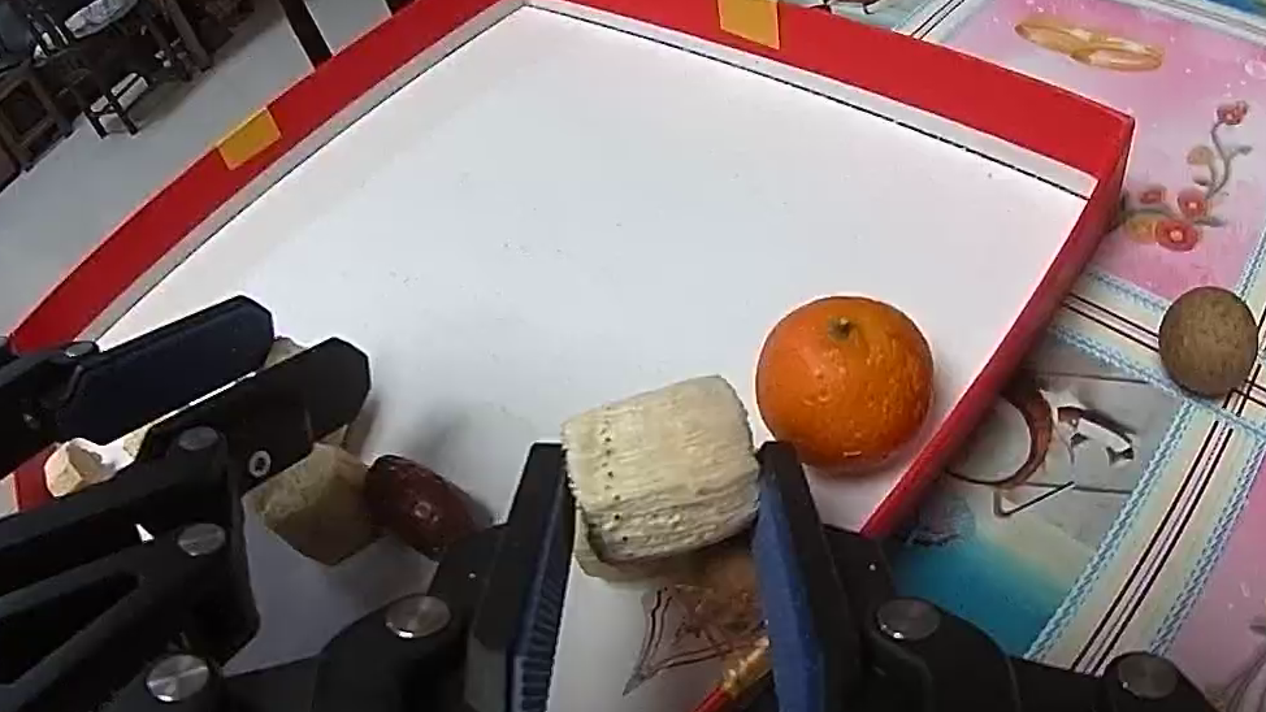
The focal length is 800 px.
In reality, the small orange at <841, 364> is 0.032 m wide.
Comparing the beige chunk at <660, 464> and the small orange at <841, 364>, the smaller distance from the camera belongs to the beige chunk.
